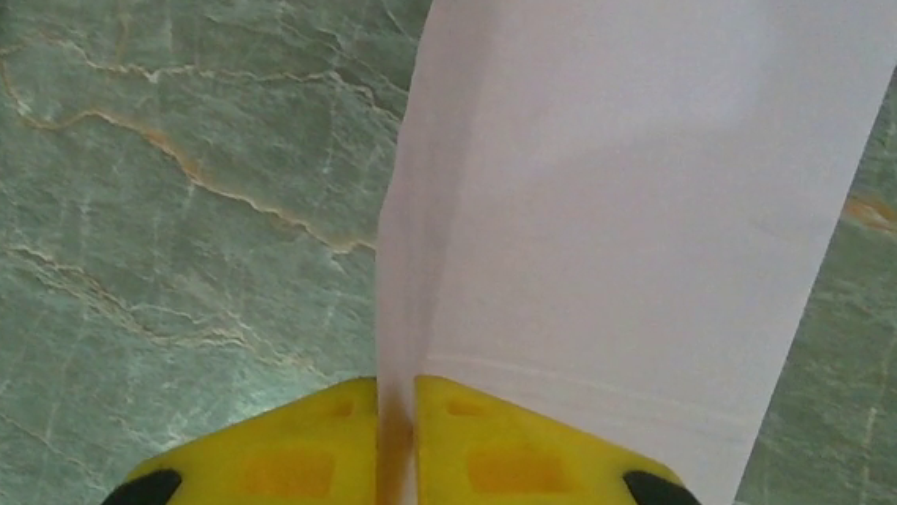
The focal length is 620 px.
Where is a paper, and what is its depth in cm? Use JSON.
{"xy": [656, 60], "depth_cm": 13.7}
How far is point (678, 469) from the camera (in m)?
0.132
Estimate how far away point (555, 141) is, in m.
0.140
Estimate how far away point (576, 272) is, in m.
0.138
